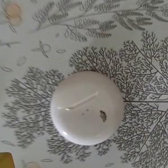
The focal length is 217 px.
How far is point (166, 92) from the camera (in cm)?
16.2
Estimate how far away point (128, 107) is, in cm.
16.0
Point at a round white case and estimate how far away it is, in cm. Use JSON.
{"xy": [87, 115], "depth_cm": 13.8}
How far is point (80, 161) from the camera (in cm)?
15.9
